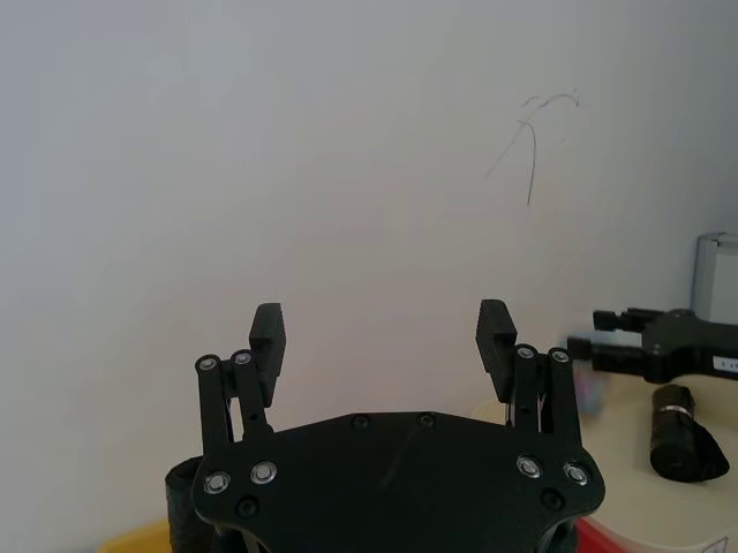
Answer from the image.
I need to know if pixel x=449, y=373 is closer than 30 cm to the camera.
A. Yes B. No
B.
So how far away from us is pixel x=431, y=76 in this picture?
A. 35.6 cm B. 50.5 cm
B.
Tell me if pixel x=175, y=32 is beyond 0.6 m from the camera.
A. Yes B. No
B.
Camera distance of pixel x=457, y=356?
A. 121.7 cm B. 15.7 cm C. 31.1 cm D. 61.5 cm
D.
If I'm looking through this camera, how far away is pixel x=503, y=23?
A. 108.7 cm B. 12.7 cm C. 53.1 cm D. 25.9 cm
C.
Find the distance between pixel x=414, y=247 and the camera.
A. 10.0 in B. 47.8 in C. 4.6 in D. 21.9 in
D.
